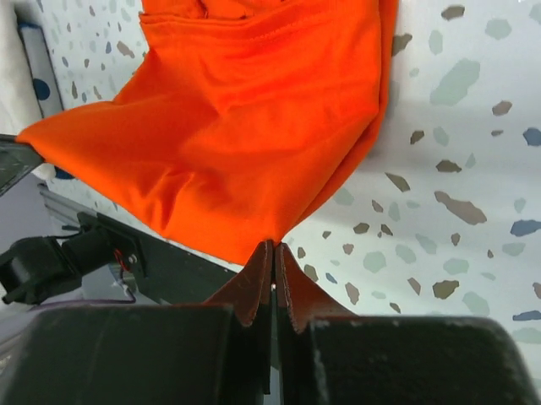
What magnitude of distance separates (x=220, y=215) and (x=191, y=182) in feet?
0.134

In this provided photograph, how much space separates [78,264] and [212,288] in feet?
0.754

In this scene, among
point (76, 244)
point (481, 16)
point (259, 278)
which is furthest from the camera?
point (76, 244)

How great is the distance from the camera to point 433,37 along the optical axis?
172mm

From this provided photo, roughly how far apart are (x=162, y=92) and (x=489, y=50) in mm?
235

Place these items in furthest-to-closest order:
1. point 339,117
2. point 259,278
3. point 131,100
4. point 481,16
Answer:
1. point 131,100
2. point 339,117
3. point 481,16
4. point 259,278

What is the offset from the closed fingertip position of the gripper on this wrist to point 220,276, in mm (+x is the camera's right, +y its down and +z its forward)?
(-65, 62, 238)

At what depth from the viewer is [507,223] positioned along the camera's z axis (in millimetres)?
183

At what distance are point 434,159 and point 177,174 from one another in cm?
15.6

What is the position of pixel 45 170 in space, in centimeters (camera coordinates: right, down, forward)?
(-35.0, -5.6, 49.6)

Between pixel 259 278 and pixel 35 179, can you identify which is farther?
pixel 35 179

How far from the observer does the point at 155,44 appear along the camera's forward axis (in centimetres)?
29.1

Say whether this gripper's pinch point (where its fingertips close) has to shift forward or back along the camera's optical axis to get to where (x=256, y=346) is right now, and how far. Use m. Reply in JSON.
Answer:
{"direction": "back", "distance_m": 0.100}

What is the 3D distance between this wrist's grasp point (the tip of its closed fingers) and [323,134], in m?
0.094

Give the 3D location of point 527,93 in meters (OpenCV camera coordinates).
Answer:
(0.119, -0.055, 0.157)

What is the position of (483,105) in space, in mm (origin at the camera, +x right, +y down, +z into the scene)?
(106, -53, 170)

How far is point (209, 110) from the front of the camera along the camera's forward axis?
0.853 feet

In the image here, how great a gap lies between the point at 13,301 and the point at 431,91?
1.734 feet

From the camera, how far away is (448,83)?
17.6 cm

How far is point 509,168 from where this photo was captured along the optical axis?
0.173m

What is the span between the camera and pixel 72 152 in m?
0.211

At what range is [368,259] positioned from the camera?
25.1cm

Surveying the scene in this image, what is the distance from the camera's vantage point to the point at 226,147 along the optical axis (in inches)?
9.39

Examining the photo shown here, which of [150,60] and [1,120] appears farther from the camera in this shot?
[1,120]

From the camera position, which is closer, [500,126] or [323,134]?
[500,126]

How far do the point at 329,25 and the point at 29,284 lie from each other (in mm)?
473

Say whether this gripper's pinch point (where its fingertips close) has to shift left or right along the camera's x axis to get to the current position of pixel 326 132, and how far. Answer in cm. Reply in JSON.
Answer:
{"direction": "right", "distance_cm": 3.3}
